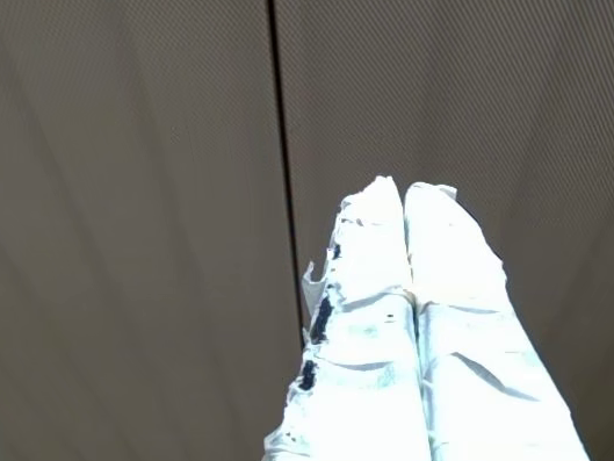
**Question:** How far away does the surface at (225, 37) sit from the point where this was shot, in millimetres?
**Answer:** The estimated depth of the surface at (225, 37) from the camera is 261mm.

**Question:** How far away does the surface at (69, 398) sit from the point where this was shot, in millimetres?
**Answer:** The estimated depth of the surface at (69, 398) from the camera is 515mm.

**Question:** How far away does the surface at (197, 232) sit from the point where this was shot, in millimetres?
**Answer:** The estimated depth of the surface at (197, 232) from the camera is 353mm.

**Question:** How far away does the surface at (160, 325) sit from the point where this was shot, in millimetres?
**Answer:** The estimated depth of the surface at (160, 325) from the camera is 428mm.

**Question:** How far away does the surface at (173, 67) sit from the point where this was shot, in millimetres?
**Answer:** The estimated depth of the surface at (173, 67) from the camera is 273mm.

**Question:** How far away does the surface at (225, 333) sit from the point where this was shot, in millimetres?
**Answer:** The estimated depth of the surface at (225, 333) from the camera is 434mm.

